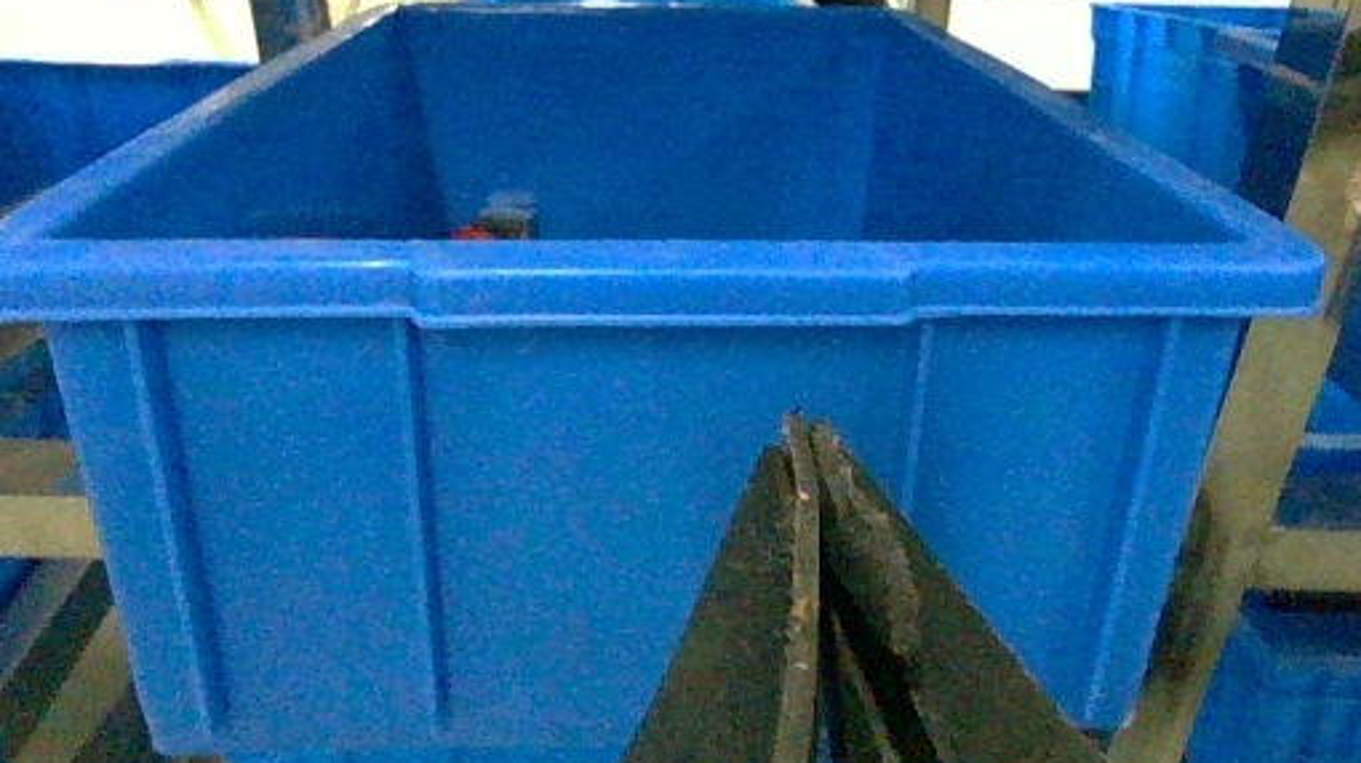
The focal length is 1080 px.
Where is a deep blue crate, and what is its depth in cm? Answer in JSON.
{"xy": [809, 209], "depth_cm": 75.0}
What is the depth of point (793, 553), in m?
0.079
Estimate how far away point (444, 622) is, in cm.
31.3
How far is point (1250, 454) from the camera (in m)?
0.459
